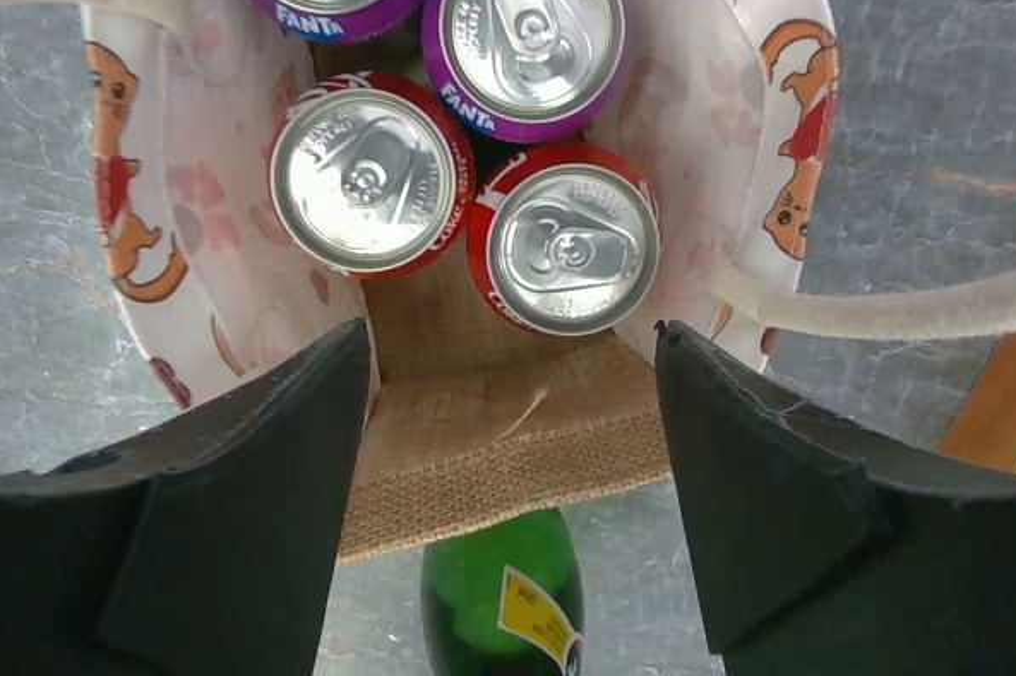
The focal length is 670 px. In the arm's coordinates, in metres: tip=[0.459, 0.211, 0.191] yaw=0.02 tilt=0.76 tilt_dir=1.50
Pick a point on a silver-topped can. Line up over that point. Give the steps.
Silver-topped can: pixel (525, 17)
Where the gripper would land: (494, 295)
Error right in the image ≈ 0.009 m
Error up in the image ≈ 0.083 m
Image right, in the arm's axes = (cos(yaw), sin(yaw)) = (cos(0.02), sin(0.02)) = (1.000, 0.020)
Image up, in the arm's axes = (-sin(yaw), cos(yaw)) = (-0.020, 1.000)
Move = error right * image right + error up * image up = 0.009 * (1.000, 0.020) + 0.083 * (-0.020, 1.000) = (0.007, 0.083) m
Goal = tip + move = (0.459, 0.211) + (0.007, 0.083) = (0.466, 0.294) m
Distance to move = sqrt(0.007^2 + 0.083^2) = 0.083 m
Already lined up (within 0.02 m)? 0.083 >= 0.02, so no
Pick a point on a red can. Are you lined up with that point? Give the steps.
Red can: pixel (562, 238)
Where the gripper would land: (494, 295)
Error right in the image ≈ 0.021 m
Error up in the image ≈ 0.018 m
Image right, in the arm's axes = (cos(yaw), sin(yaw)) = (cos(0.02), sin(0.02)) = (1.000, 0.020)
Image up, in the arm's axes = (-sin(yaw), cos(yaw)) = (-0.020, 1.000)
Move = error right * image right + error up * image up = 0.021 * (1.000, 0.020) + 0.018 * (-0.020, 1.000) = (0.021, 0.018) m
Goal = tip + move = (0.459, 0.211) + (0.021, 0.018) = (0.480, 0.229) m
Distance to move = sqrt(0.021^2 + 0.018^2) = 0.028 m
Lined up (within 0.02 m)? 0.028 >= 0.02, so no
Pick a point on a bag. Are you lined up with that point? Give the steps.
Bag: pixel (497, 420)
Where the gripper would land: (494, 295)
Error right in the image ≈ 0.002 m
Error up in the image ≈ -0.048 m
Image right, in the arm's axes = (cos(yaw), sin(yaw)) = (cos(0.02), sin(0.02)) = (1.000, 0.020)
Image up, in the arm's axes = (-sin(yaw), cos(yaw)) = (-0.020, 1.000)
Move = error right * image right + error up * image up = 0.002 * (1.000, 0.020) + (-0.048) * (-0.020, 1.000) = (0.003, -0.048) m
Goal = tip + move = (0.459, 0.211) + (0.003, -0.048) = (0.462, 0.163) m
Distance to move = sqrt(0.003^2 + (-0.048)^2) = 0.048 m
Lined up (within 0.02 m)? 0.048 >= 0.02, so no
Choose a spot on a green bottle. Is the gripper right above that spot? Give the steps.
Green bottle: pixel (502, 598)
Where the gripper would land: (494, 295)
Error right in the image ≈ 0.004 m
Error up in the image ≈ -0.113 m
Image right, in the arm's axes = (cos(yaw), sin(yaw)) = (cos(0.02), sin(0.02)) = (1.000, 0.020)
Image up, in the arm's axes = (-sin(yaw), cos(yaw)) = (-0.020, 1.000)
Move = error right * image right + error up * image up = 0.004 * (1.000, 0.020) + (-0.113) * (-0.020, 1.000) = (0.006, -0.113) m
Goal = tip + move = (0.459, 0.211) + (0.006, -0.113) = (0.465, 0.098) m
Distance to move = sqrt(0.006^2 + (-0.113)^2) = 0.113 m
Lined up (within 0.02 m)? 0.113 >= 0.02, so no
